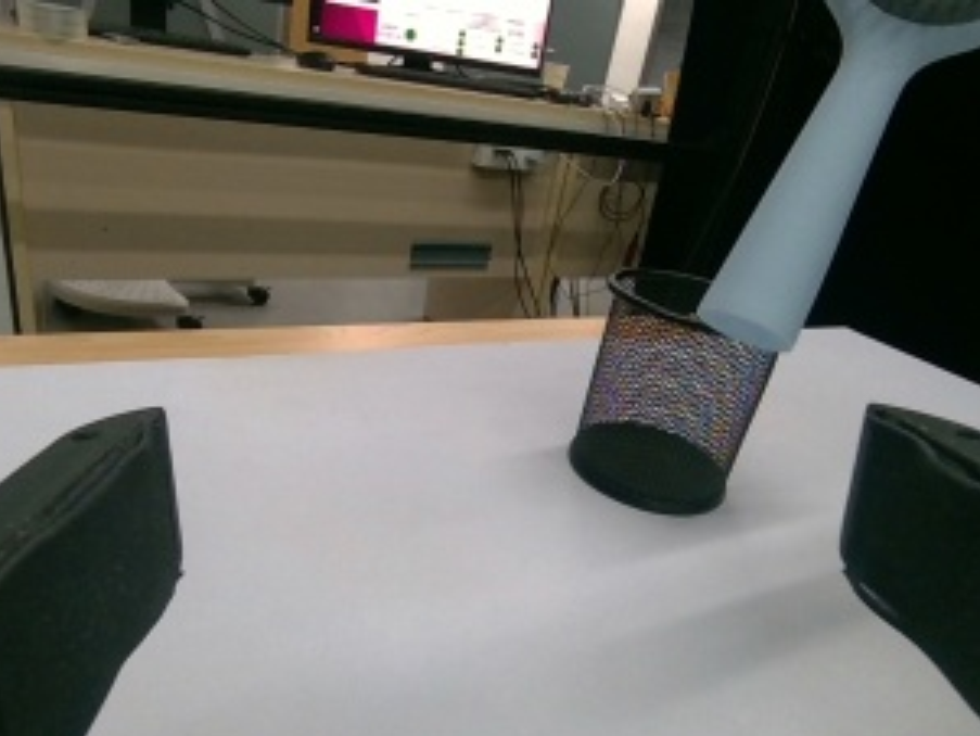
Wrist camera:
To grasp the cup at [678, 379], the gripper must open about 7 cm.
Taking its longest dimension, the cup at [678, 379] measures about 12 cm.
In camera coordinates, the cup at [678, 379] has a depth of 32 cm.
